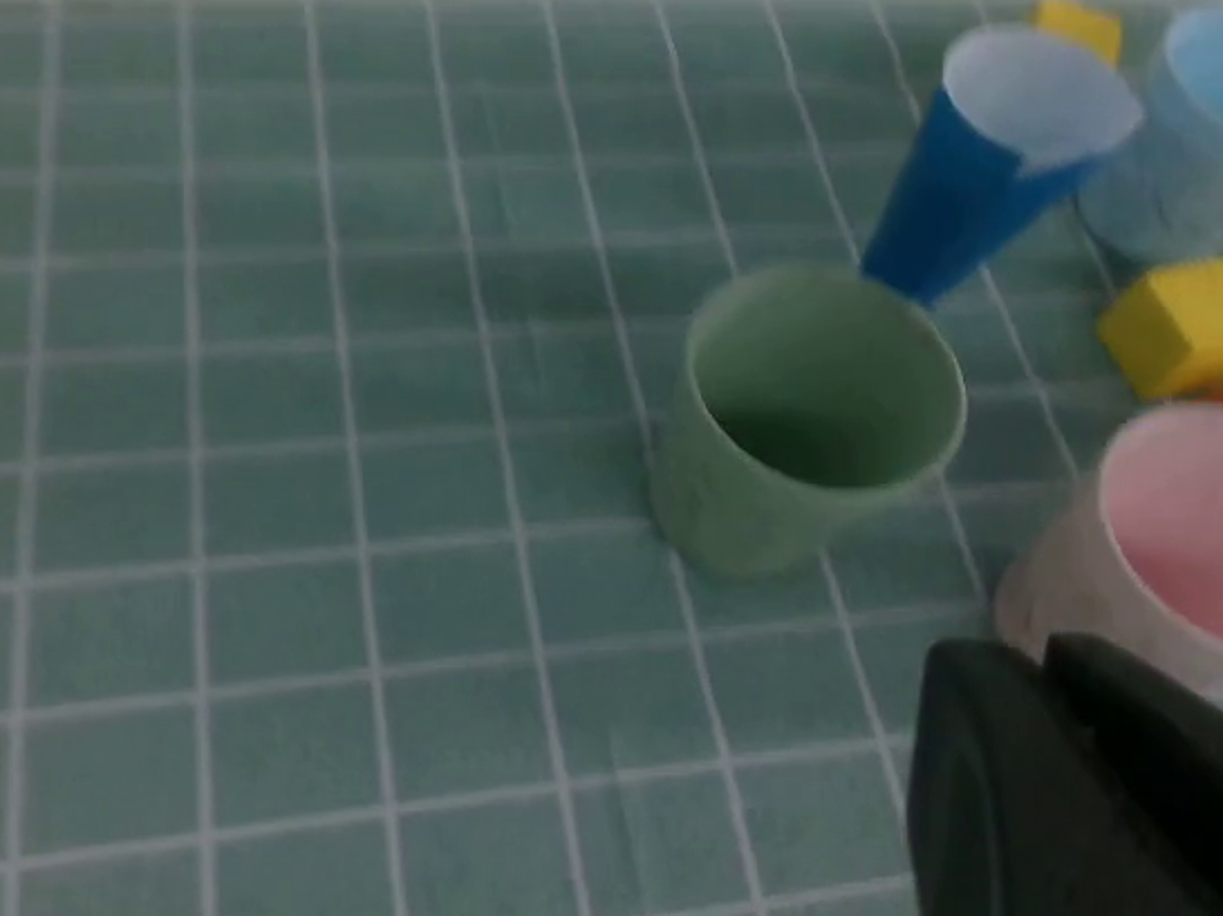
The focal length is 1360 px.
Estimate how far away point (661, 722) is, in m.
0.396
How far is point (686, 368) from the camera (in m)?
0.361
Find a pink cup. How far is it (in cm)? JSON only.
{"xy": [1125, 567], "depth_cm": 34.8}
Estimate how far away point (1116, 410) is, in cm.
48.5
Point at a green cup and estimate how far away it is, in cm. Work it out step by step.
Location: (816, 406)
Edge pixels: (652, 499), (923, 316)
Size in the image = sqrt((923 - 652)^2 + (499 - 316)^2) = 327 px
Real size ≈ 9.9 cm
Distance from the camera = focal length * real size / size in the image = 1360 * 9.9 / 327 = 41.2 cm
